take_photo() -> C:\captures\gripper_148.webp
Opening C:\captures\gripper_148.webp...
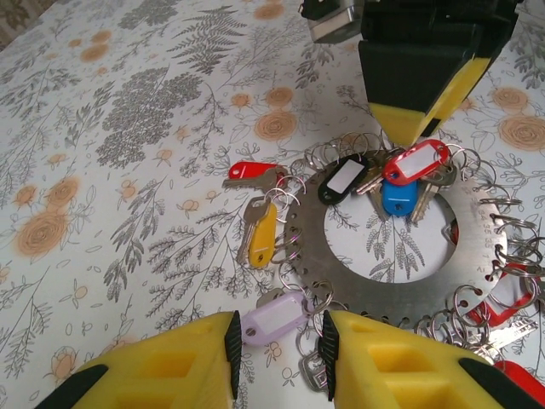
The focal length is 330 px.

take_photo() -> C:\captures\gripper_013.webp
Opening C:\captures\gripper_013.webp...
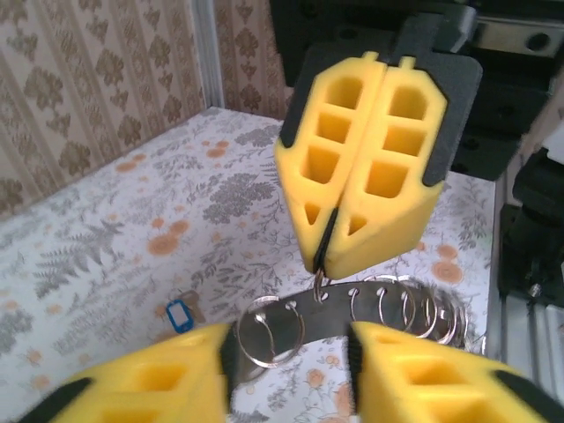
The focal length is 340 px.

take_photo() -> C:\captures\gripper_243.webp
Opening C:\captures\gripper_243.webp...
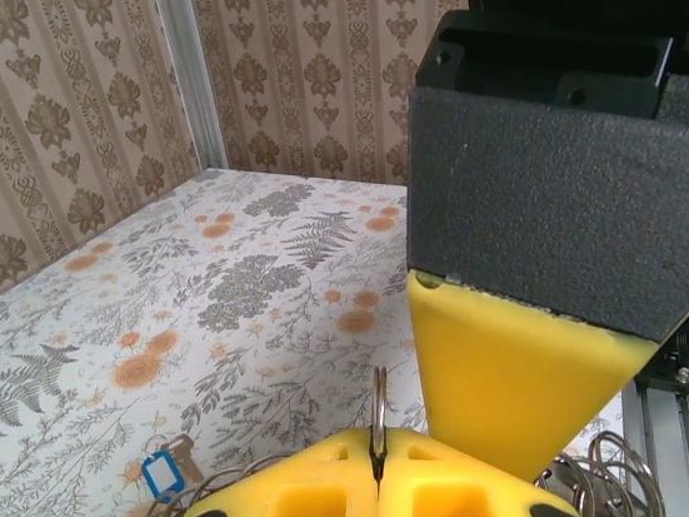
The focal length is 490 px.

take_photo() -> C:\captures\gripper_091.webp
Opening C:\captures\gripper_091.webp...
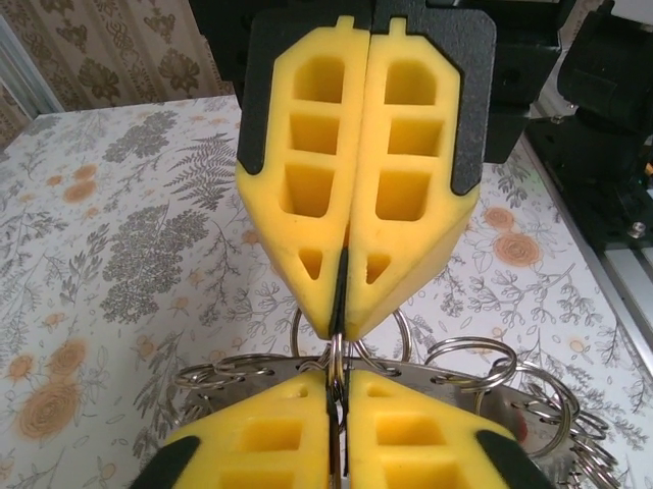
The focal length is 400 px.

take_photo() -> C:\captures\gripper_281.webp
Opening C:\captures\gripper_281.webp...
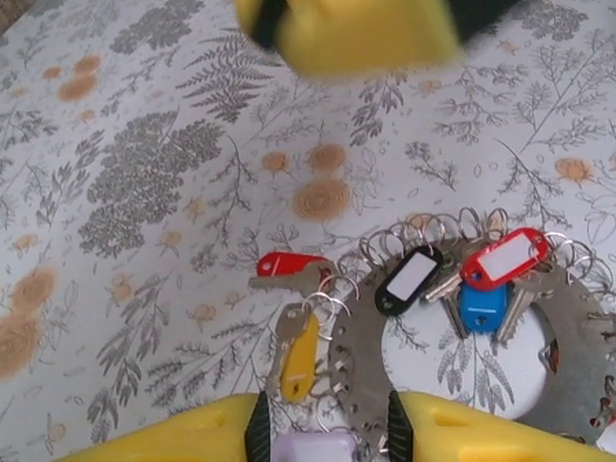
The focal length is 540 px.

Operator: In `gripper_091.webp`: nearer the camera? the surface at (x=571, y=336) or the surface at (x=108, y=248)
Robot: The surface at (x=571, y=336).
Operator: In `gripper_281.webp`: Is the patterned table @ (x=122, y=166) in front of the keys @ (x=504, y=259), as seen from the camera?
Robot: Nope.
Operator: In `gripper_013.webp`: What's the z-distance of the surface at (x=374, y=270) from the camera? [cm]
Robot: 45.9 cm.
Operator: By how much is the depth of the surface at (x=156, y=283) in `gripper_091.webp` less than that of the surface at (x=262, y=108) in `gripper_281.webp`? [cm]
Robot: 6.9 cm.
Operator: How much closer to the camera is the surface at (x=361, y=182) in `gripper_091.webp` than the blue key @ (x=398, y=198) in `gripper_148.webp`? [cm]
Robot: 15.1 cm.
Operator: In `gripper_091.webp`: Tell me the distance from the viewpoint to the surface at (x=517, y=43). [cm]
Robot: 10.9 cm.
